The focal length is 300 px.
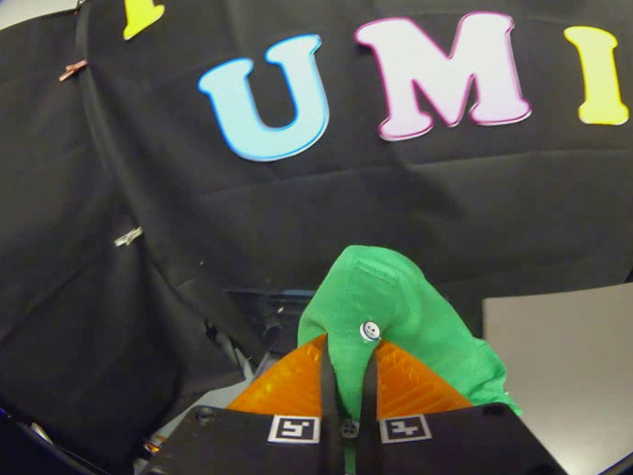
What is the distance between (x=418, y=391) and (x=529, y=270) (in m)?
0.85

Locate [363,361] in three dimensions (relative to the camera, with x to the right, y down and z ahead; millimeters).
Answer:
(18, 60, 115)

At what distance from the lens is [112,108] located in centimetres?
74.9

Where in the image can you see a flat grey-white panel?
[606, 359]

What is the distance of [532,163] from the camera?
0.56m

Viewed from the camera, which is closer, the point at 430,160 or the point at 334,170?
the point at 430,160

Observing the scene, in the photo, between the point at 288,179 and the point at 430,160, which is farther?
the point at 288,179

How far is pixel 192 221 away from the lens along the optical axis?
910 millimetres

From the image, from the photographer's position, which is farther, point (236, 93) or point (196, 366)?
point (196, 366)

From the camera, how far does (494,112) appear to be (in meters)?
0.53

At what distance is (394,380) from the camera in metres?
0.10

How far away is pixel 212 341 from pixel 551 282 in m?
1.33

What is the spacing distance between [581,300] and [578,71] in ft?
2.02

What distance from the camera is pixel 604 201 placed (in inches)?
20.60

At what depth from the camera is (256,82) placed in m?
0.62

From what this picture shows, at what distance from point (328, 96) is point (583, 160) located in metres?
0.66

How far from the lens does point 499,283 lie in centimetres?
76.4

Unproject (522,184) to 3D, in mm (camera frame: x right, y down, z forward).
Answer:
(496, -140, 593)

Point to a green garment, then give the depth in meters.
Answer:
(391, 303), 0.136 meters
